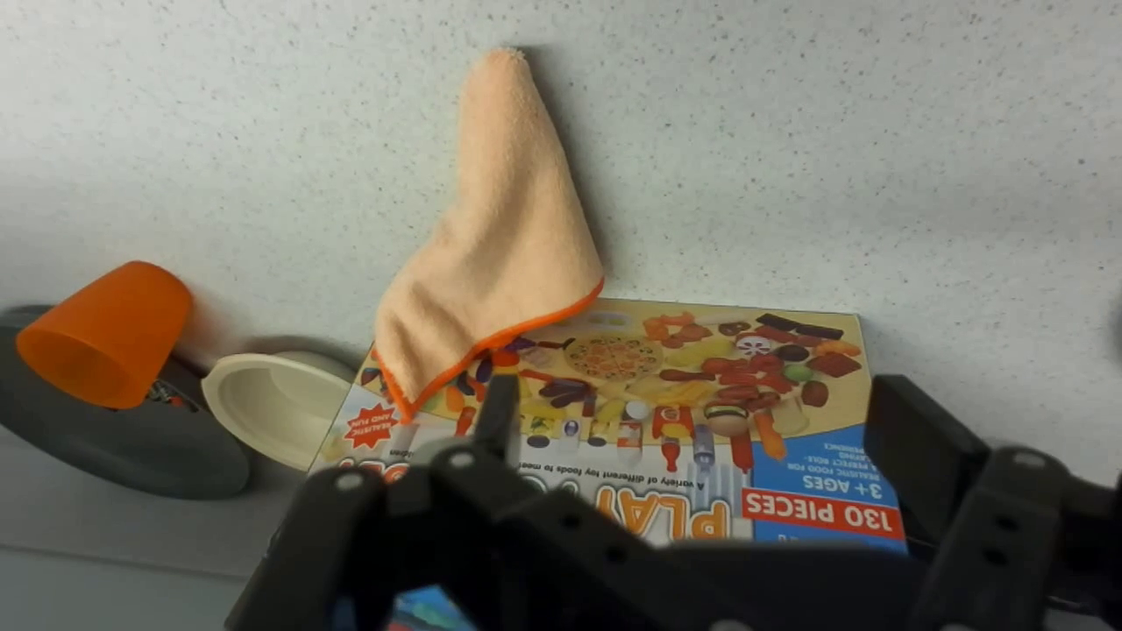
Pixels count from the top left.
Which border of the image, left or right, is nearer to the orange cup?
=> left
If a marble started at the orange cup and rolled straight toward the left edge of the photo, would it cross the photo's centre line?
=> no
